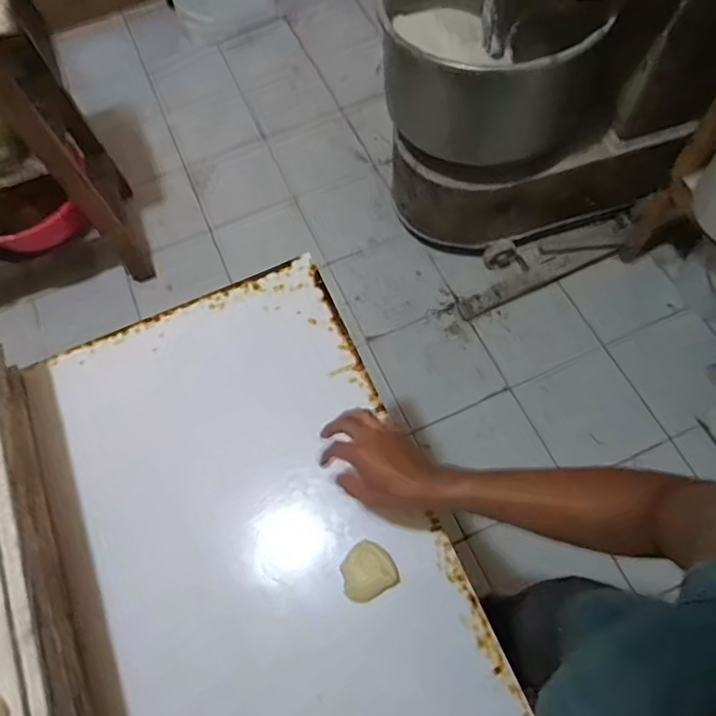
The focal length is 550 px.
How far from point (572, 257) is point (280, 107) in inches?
46.43

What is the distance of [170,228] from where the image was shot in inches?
70.38

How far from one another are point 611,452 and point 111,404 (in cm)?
126.9

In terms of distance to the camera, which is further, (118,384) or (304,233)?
(304,233)

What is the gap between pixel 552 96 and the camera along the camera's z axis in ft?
3.948

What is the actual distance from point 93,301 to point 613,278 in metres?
1.562

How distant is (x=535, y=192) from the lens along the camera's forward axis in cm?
160.1

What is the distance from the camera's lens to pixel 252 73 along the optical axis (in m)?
2.058

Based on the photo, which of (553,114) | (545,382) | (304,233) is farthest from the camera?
(304,233)

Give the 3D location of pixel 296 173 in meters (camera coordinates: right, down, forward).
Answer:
(-0.200, -0.602, 1.789)

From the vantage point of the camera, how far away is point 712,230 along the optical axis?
4.220 ft

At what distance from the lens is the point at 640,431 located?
4.812ft

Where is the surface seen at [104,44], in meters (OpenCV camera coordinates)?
(-0.983, -1.216, 2.129)

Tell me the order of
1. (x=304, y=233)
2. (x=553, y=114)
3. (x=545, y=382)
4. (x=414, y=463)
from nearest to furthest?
(x=414, y=463) < (x=553, y=114) < (x=545, y=382) < (x=304, y=233)

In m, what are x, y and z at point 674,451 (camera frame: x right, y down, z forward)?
(0.805, 0.237, 1.393)

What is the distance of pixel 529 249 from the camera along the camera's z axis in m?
1.610

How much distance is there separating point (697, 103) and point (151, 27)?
6.317 ft

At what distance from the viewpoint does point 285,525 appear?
762mm

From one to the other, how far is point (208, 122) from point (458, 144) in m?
1.078

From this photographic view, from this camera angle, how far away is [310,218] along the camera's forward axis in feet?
5.703

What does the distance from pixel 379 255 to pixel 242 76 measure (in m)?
0.960

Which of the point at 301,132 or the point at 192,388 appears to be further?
the point at 301,132
